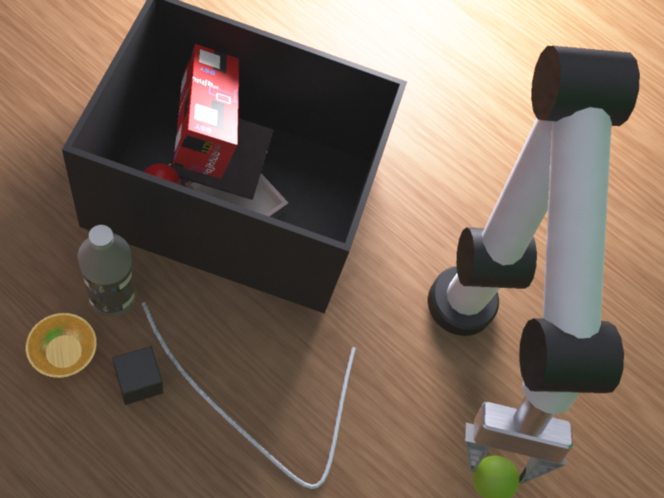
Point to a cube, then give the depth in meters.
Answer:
(138, 375), 1.167 meters

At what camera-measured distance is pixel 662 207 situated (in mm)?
1501

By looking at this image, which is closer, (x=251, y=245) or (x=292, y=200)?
(x=251, y=245)

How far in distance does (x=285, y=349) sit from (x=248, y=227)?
22.8 cm

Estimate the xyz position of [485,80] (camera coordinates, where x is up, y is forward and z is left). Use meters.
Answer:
(0.310, 1.565, -0.283)

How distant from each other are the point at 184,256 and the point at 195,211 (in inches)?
6.02

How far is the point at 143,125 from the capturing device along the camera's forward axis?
140.4 centimetres

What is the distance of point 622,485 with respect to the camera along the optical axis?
1.265m

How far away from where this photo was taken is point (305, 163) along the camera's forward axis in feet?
4.661

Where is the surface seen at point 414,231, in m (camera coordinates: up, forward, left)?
(0.028, 1.400, -0.136)

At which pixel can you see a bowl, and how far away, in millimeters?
[61,345], 1220 millimeters

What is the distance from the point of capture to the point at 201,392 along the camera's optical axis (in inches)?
48.05

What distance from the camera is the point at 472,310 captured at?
50.78 inches

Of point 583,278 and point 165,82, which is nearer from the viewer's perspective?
point 583,278

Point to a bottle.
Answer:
(107, 271)

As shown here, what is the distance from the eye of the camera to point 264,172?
1401 millimetres

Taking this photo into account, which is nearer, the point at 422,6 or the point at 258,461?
the point at 258,461

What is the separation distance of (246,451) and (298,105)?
21.58 inches

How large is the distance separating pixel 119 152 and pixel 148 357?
0.358m

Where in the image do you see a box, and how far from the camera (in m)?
[207, 112], 1.184 m

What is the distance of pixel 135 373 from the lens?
1168 mm
